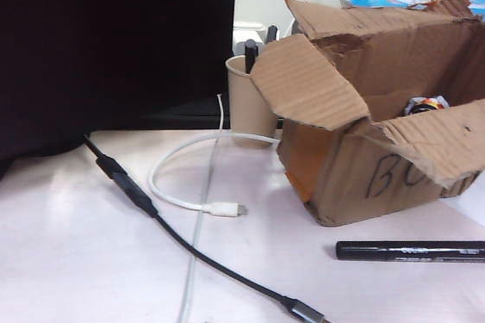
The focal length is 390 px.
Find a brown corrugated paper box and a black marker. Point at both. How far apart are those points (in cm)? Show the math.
Brown corrugated paper box: pixel (360, 161), depth ≈ 30.1 cm
Black marker: pixel (456, 251), depth ≈ 32.2 cm
Offset in the image plane ≈ 11.1 cm
Depth offset = 32.2 − 30.1 = 2.1 cm
Distance = √(offset in the image plane² + depth offset²) = √(11.1² + 2.1²) = 11.3 cm
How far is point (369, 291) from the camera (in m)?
0.29
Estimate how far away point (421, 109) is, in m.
0.40
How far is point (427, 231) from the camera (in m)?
0.36
